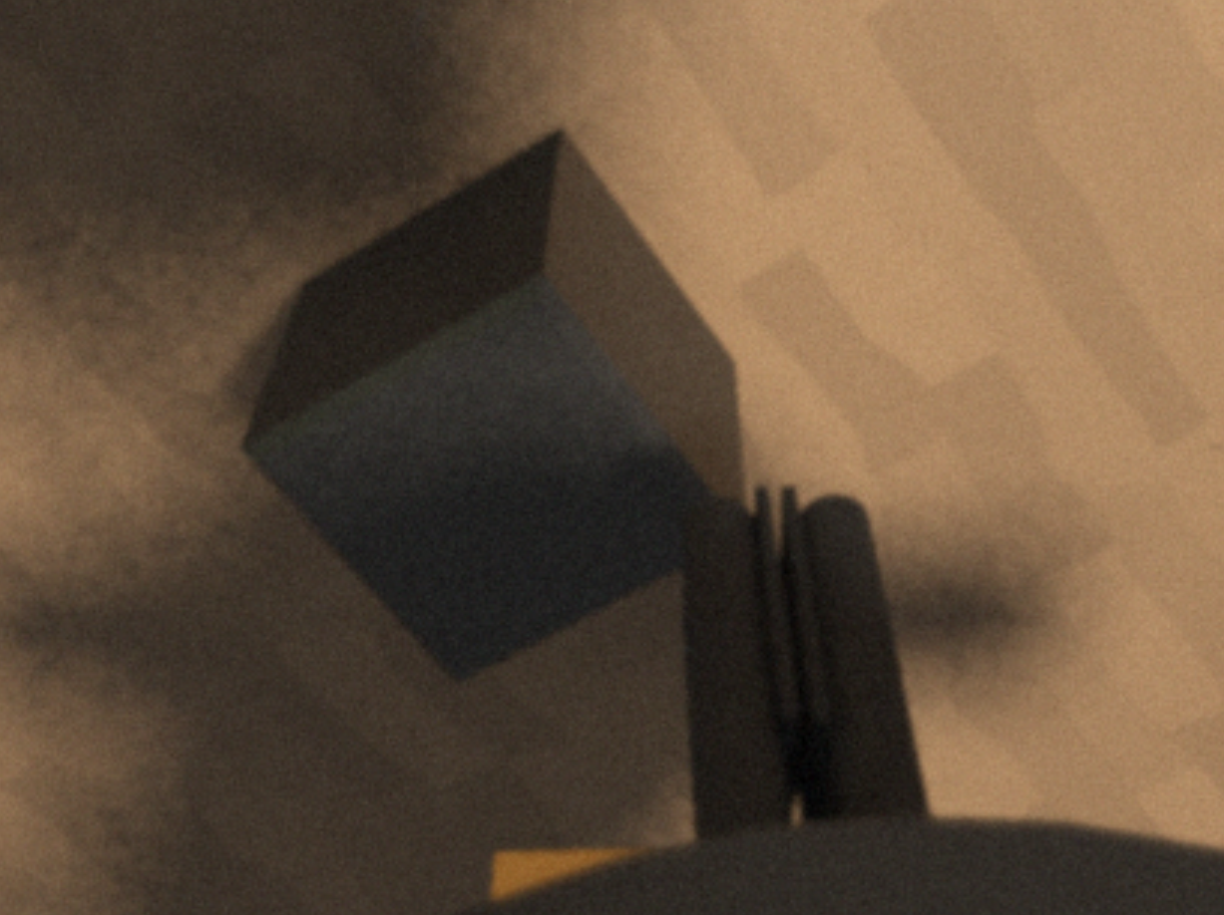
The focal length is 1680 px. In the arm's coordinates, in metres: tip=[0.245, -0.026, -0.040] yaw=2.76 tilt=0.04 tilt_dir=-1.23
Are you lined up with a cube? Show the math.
Cube: at (501, 411)
Where the gripper would land: (743, 240)
Offset right in the picture ≈ -0.022 m
Offset up in the picture ≈ 0.000 m
Picture right, in the arm's axes = (cos(yaw), sin(yaw)) = (cos(2.76), sin(2.76)) = (-0.928, 0.372)
Picture up, in the arm's axes = (-sin(yaw), cos(yaw)) = (-0.372, -0.928)
Move = offset right · picture right + offset up · picture up = -0.022 · (-0.928, 0.372) + 0.000 · (-0.372, -0.928) = (0.020, -0.008) m
Goal = tip + move = (0.245, -0.026) + (0.020, -0.008) = (0.265, -0.034) m
Distance to move = √(0.020² + (-0.008)²) = 0.022 m
Lined up (within 0.02 m)? 0.022 ≥ 0.02, so no
